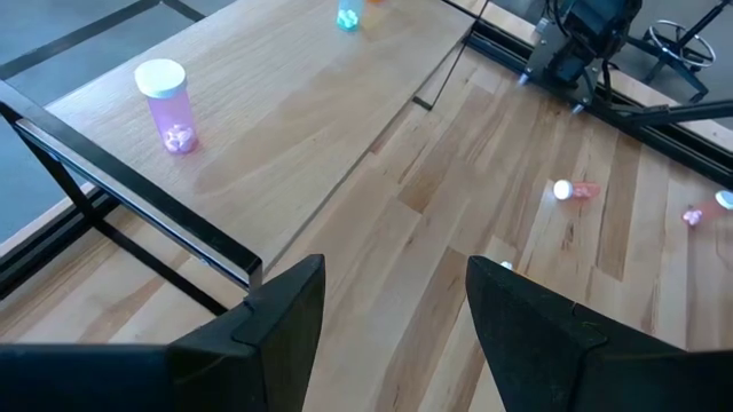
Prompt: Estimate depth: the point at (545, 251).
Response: 48.1 cm

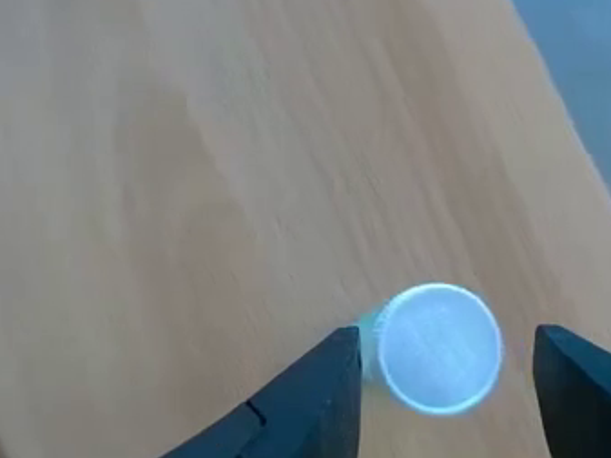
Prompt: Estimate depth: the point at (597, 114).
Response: 128.5 cm

